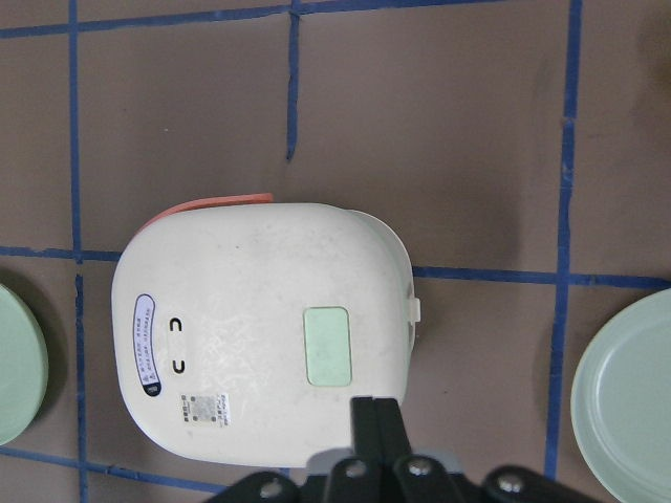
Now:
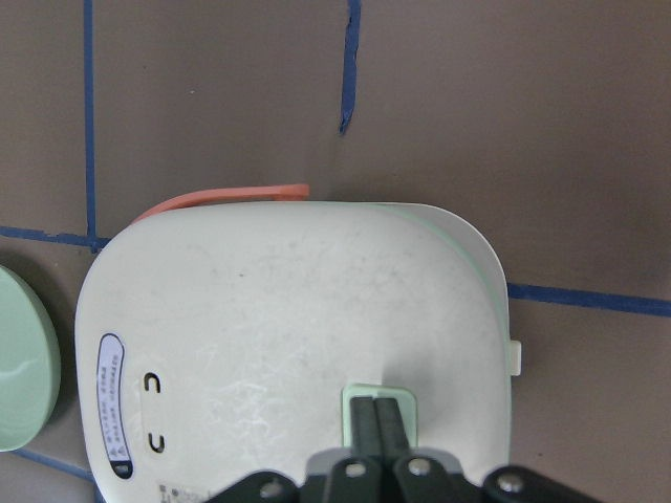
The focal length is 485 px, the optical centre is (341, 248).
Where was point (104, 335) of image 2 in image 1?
[139, 296]
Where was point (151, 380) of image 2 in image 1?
[175, 323]
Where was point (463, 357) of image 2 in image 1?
[373, 286]
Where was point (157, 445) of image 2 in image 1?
[179, 368]
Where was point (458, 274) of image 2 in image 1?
[368, 239]
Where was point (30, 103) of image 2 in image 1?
[18, 139]
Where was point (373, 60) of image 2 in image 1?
[310, 107]
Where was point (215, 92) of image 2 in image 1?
[186, 130]
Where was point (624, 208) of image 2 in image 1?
[487, 208]
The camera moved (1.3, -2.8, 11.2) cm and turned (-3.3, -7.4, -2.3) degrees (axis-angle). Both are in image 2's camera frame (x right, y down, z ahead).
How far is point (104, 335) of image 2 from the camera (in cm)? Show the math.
In image 1: (139, 296)
Lens distortion: small
Without the rotation = (139, 296) rotated by (3.3, 7.4, 2.3) degrees = (209, 260)
Parallax in x = 209 - 104 = 105 px
Pixels from centre = 209 - 341 = -132 px
Depth = (focal length * move right - pixels from centre * move ahead) / parallax = (485 * 1.3 - (-132) * 11.2) / 105 = (630.5 - (-1478.4)) / 105 = 2108.9 / 105 = 20.1 cm
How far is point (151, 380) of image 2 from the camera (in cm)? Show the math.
In image 1: (175, 323)
Lens distortion: small
Without the rotation = (175, 323) rotated by (3.3, 7.4, 2.3) degrees = (241, 287)
Parallax in y = 287 - 380 = -93 px
Pixels from centre = 287 - 248 = 39 px
Depth = (focal length * move down - pixels from centre * move ahead) / parallax = (485 * (-2.8) - 39 * 11.2) / (-93) = (-1358 - 436.8) / (-93) = -1794.8 / (-93) = 19.3 cm
